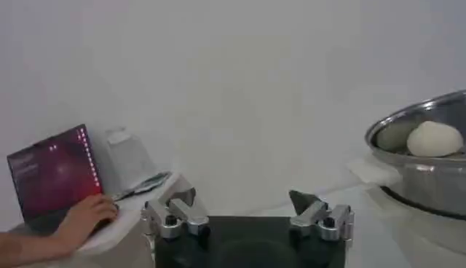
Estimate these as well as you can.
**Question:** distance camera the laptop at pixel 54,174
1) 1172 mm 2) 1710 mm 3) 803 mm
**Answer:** 3

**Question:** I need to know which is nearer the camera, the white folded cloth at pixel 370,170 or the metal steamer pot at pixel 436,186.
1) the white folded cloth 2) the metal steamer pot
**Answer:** 2

